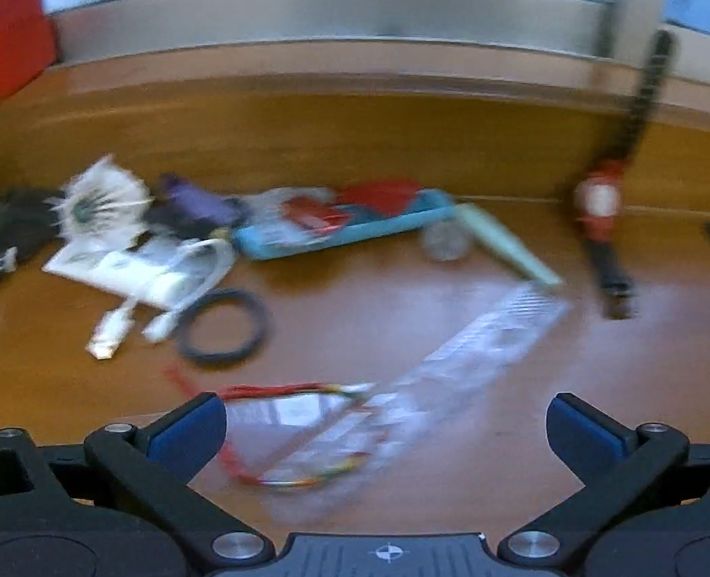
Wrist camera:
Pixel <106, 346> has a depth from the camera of 26.1cm.
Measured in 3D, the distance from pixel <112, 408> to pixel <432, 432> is 16.7cm.
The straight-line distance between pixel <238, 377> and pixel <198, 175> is 17.5cm.
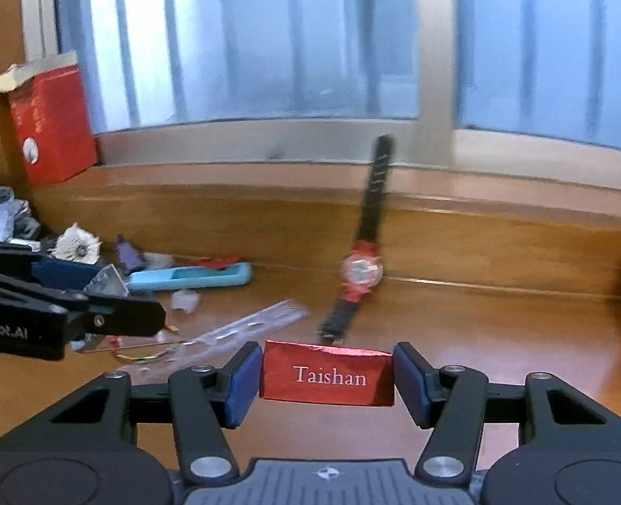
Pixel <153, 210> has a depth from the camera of 47.0cm.
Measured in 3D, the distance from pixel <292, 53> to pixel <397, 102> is 18.6cm.
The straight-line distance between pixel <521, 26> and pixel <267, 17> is 36.4cm.
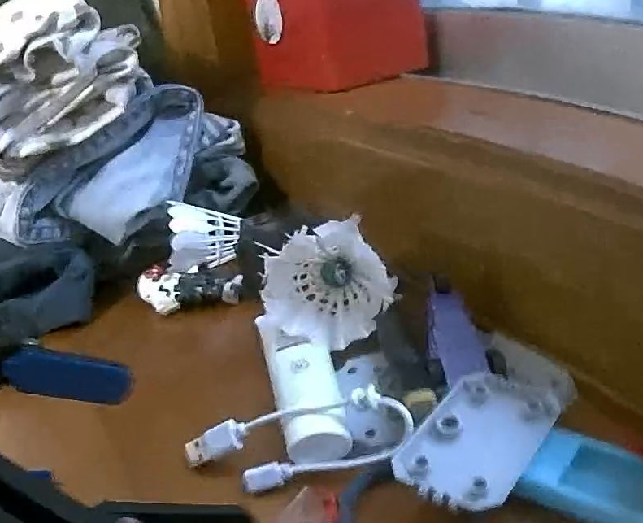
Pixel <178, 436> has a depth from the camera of 27.8cm.
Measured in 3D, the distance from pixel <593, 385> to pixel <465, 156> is 12.2cm.
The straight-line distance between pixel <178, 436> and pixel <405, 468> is 12.5cm.
